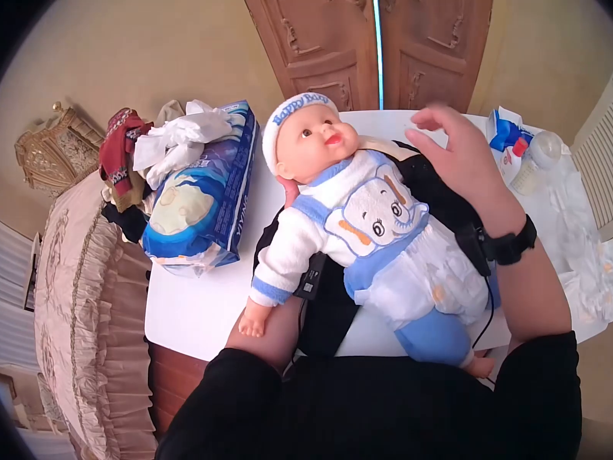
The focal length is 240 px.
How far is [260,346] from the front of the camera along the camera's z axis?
0.29m

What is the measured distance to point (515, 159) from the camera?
29.6 cm

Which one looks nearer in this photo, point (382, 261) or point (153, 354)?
point (382, 261)

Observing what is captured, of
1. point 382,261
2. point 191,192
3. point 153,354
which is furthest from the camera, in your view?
point 153,354

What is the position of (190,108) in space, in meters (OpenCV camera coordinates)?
(-0.282, -0.291, 0.463)

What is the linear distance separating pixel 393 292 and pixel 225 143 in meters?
0.41

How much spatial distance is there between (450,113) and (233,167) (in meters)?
0.38

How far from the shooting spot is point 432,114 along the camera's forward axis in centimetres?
21.7

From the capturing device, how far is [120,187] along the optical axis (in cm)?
68.6

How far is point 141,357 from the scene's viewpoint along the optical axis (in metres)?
1.09

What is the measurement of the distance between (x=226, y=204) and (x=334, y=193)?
211 mm

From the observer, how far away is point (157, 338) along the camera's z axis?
0.44 metres

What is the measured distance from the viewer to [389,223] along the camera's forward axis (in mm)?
282

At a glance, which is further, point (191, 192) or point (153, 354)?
point (153, 354)

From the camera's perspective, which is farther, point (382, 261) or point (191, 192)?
point (191, 192)

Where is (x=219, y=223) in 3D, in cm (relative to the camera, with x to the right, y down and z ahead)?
(-14.9, -1.3, 38.6)

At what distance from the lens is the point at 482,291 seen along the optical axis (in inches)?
9.96

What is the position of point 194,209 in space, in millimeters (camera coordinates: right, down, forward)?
(-181, -34, 351)

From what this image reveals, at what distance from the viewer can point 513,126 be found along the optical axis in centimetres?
34.1

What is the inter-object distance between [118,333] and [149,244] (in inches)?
49.59

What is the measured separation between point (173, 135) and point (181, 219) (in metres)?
0.17

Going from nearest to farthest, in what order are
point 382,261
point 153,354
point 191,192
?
1. point 382,261
2. point 191,192
3. point 153,354

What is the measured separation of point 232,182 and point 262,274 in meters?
0.21
